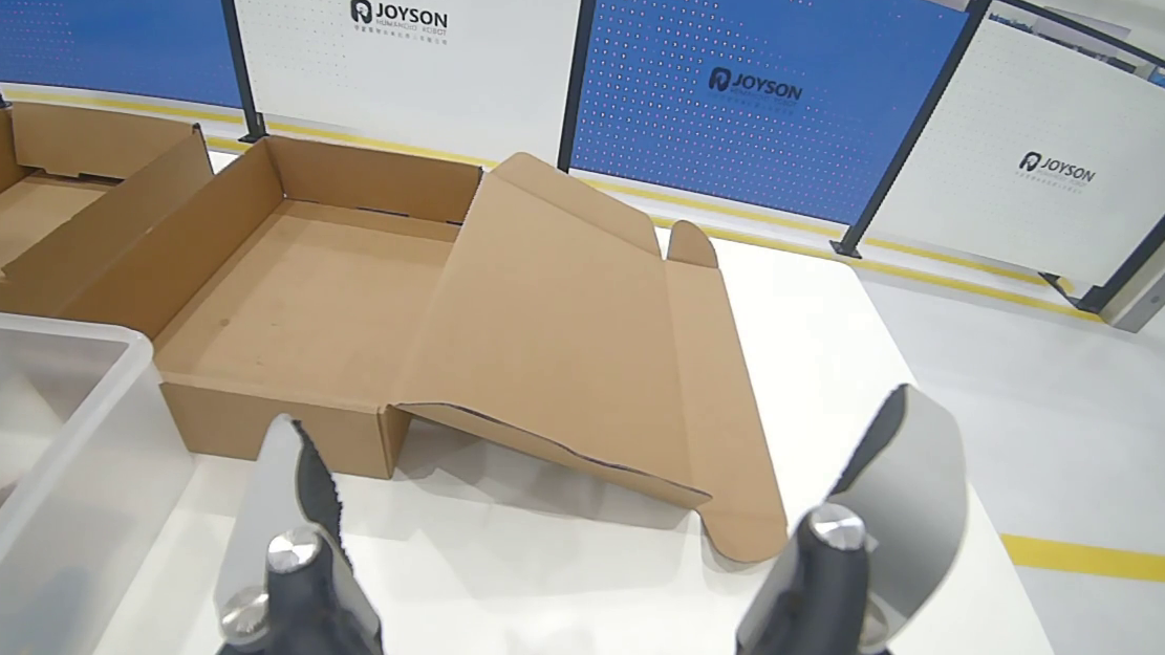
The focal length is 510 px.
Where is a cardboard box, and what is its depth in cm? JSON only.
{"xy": [322, 285], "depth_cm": 42.7}
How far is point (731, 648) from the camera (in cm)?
27.6
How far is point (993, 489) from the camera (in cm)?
148.2
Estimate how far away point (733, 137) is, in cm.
221.4
